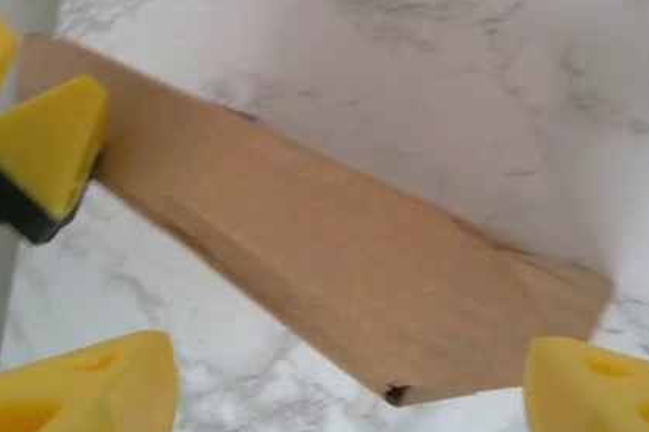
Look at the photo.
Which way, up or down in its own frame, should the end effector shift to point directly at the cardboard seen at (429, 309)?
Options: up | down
down
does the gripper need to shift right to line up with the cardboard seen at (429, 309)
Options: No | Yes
Yes
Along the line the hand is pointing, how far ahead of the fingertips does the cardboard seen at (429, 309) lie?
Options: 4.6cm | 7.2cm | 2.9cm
7.2cm
